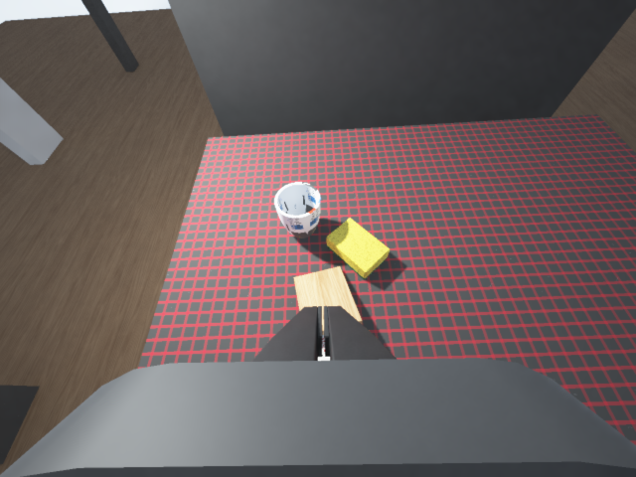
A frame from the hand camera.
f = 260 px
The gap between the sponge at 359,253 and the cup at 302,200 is 1.2 inches.
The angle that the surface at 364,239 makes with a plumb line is 90°.
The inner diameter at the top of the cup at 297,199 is 2.8 inches.
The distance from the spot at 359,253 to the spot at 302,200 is 6.1 inches.
